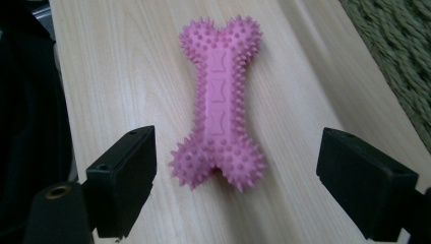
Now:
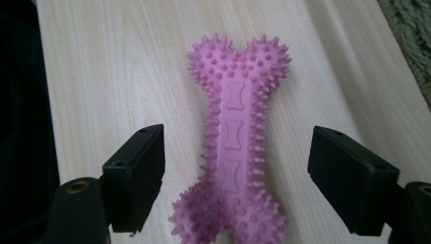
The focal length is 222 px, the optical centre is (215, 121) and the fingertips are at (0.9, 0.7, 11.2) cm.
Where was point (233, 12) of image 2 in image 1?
[215, 5]
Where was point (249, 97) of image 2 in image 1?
[229, 61]
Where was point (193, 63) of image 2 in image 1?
[184, 40]
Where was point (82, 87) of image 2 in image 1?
[91, 73]
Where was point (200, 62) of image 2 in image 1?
[189, 38]
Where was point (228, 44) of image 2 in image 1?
[210, 23]
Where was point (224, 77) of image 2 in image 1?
[208, 48]
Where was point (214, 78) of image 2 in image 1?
[201, 50]
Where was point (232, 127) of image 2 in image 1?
[216, 85]
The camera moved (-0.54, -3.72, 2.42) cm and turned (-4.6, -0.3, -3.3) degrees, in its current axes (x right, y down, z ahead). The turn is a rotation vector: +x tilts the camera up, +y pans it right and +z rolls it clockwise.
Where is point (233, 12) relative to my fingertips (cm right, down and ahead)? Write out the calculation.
Same point in image 1: (215, 5)
Lens distortion: small
With the camera's turn undone = (215, 5) rotated by (4.6, 0.3, 3.3) degrees = (224, -18)
Parallax in y = -18 - 12 = -30 px
Pixels from centre = -18 - 121 = -139 px
Depth = (focal length * move down - pixels from centre * move ahead) / parallax = (222 * (-3.72) - (-139) * 2.42) / (-30) = (-825.84 - (-336.38)) / (-30) = -489.46 / (-30) = 16.3 cm
Right of the camera = (x - centre x) * depth / focal length = (233 - 215) * 16.3 / 222 = 1.3 cm
Down from the camera = (y - centre y) * depth / focal length = (12 - 121) * 16.3 / 222 = -8.0 cm
Offset = (right, down, depth) - fingertips = (1.3, -8.0, 16.3) - (0.9, 0.7, 11.2) = (0.4, -8.7, 5.1) cm
Between the fingers? no
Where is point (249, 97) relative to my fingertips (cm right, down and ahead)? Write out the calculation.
Same point in image 1: (229, 61)
Lens distortion: small
With the camera's turn undone = (229, 61) rotated by (4.6, 0.3, 3.3) degrees = (235, 42)
Parallax in y = 42 - 97 = -55 px
Pixels from centre = 42 - 121 = -79 px
Depth = (focal length * move down - pixels from centre * move ahead) / parallax = (222 * (-3.72) - (-79) * 2.42) / (-55) = (-825.84 - (-191.18)) / (-55) = -634.66 / (-55) = 11.5 cm
Right of the camera = (x - centre x) * depth / focal length = (249 - 215) * 11.5 / 222 = 1.8 cm
Down from the camera = (y - centre y) * depth / focal length = (97 - 121) * 11.5 / 222 = -1.2 cm
Offset = (right, down, depth) - fingertips = (1.8, -1.2, 11.5) - (0.9, 0.7, 11.2) = (0.9, -1.9, 0.3) cm
Between the fingers? maybe
